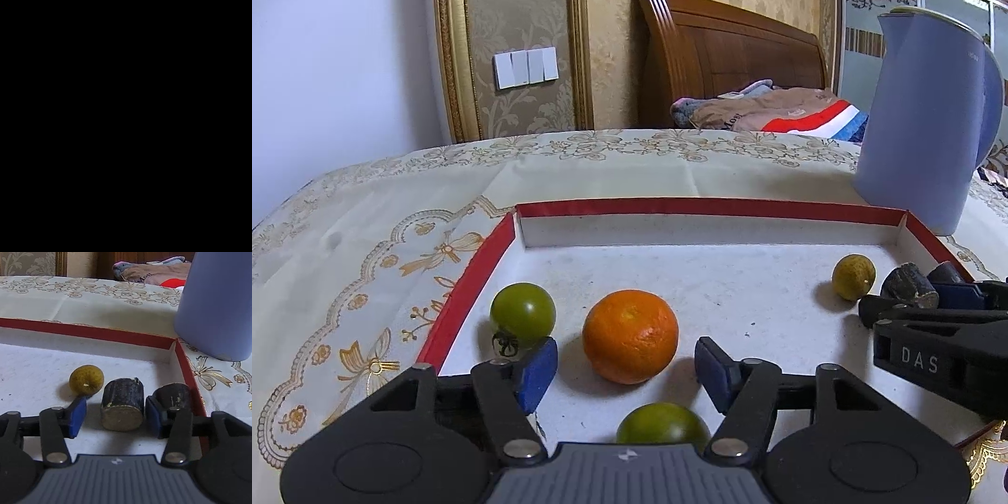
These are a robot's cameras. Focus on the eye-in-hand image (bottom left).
1. how wide would u say the yellow-green fruit at [86, 380] is
Measure in cm.
3.1
2. Say the depth of the yellow-green fruit at [86, 380]. Measure in cm.
16.9
3. What's the depth to the dark cylindrical chunk at [123, 405] in cm?
13.9
